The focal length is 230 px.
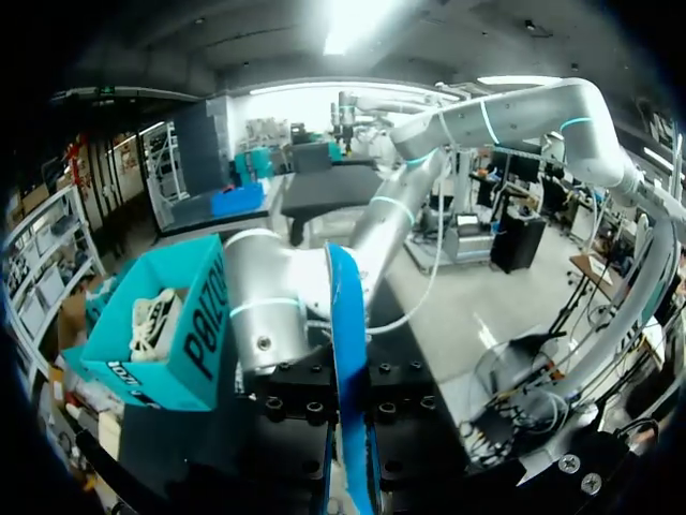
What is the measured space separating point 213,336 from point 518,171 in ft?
7.603

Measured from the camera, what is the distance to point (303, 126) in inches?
147.91

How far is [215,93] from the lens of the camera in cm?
310.2

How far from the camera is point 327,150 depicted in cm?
199.7

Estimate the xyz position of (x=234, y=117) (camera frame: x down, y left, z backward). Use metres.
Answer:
(-3.035, 2.394, -3.554)

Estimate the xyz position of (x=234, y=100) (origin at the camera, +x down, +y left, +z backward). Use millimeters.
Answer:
(-3395, 2396, -3360)

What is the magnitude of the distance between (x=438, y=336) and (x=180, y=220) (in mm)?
1905

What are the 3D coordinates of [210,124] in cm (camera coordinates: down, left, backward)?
(-97.9, 98.1, -116.0)

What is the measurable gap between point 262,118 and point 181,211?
3.540 metres

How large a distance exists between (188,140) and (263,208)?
3.016ft

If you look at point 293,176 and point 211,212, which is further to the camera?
point 293,176

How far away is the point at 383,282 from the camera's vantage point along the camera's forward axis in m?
0.595

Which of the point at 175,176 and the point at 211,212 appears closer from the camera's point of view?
the point at 211,212

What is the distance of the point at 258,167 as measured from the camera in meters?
1.619

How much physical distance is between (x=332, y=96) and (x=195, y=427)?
497.8 cm

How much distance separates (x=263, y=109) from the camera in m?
3.600

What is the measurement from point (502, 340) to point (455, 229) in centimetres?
100.6

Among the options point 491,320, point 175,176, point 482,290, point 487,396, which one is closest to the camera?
point 487,396

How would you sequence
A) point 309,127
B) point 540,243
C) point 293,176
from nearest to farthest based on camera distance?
point 293,176 → point 540,243 → point 309,127

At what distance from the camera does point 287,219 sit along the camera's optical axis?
1269 millimetres

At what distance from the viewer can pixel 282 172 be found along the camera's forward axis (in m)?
2.005

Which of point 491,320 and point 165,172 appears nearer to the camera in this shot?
point 491,320

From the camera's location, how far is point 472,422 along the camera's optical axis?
28.82 inches
